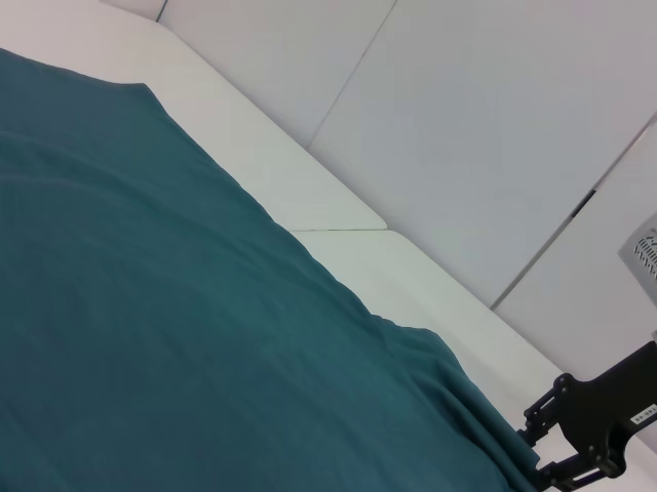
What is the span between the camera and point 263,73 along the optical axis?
102.7 cm

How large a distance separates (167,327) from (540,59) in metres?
0.597

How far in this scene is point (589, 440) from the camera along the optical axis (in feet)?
1.519

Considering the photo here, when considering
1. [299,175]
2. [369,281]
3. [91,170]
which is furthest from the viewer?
[299,175]

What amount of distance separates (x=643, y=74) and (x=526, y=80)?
13.2cm

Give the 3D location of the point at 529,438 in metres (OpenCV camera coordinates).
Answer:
(0.175, 0.159, 0.531)

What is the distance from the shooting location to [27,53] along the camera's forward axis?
2.211 ft

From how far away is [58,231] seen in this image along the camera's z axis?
1.427ft

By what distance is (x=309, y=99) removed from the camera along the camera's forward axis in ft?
3.220

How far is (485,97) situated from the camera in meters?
0.823

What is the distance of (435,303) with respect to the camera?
0.743 metres

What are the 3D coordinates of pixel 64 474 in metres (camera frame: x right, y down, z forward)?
(-0.115, 0.101, 0.282)

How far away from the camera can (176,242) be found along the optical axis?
51.3cm

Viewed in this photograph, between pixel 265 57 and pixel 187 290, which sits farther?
pixel 265 57

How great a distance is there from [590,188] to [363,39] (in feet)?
1.257

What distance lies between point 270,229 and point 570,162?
0.391m

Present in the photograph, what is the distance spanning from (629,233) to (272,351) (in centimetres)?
49.9

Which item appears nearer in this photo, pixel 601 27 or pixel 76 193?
pixel 76 193

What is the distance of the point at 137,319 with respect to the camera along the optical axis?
0.402m

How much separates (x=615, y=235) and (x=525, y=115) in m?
0.185

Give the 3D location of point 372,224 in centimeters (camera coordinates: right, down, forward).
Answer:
(7.0, -3.4, 85.9)

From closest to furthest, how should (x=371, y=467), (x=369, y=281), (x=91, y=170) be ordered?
(x=371, y=467), (x=91, y=170), (x=369, y=281)

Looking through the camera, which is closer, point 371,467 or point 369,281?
point 371,467
